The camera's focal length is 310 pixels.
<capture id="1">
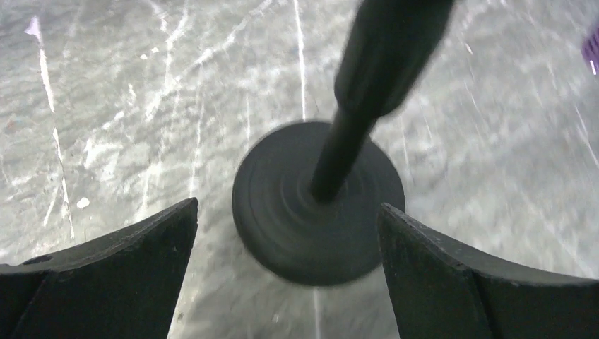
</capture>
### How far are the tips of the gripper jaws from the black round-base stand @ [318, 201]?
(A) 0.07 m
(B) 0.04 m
B

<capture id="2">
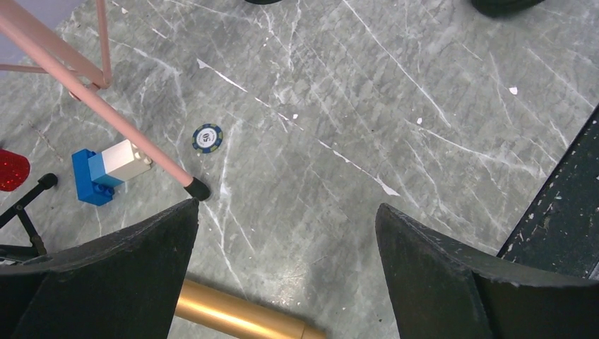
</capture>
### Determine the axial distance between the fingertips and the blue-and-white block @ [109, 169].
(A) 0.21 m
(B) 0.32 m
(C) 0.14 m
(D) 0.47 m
C

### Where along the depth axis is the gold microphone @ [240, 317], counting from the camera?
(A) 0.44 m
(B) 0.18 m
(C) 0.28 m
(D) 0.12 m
C

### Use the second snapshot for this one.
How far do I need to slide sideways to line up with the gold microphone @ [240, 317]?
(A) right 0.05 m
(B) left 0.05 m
B

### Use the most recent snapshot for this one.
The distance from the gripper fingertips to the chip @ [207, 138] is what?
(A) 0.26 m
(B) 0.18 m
A

